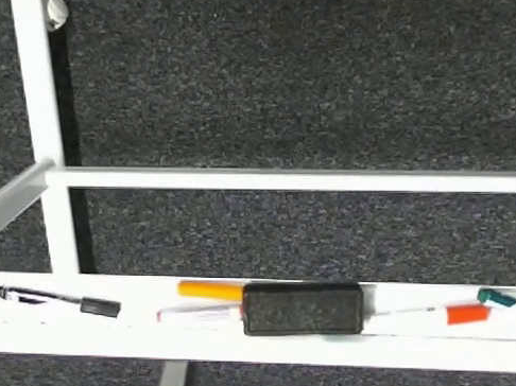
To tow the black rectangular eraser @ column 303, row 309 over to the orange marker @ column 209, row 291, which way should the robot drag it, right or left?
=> left
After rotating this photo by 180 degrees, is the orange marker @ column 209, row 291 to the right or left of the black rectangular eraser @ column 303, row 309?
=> right
